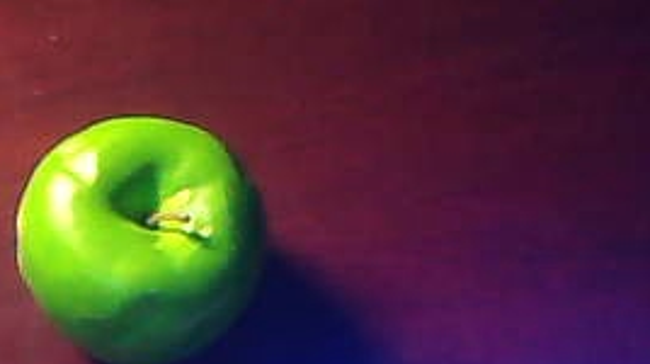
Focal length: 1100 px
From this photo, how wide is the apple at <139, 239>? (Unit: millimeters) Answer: Approximately 77 mm
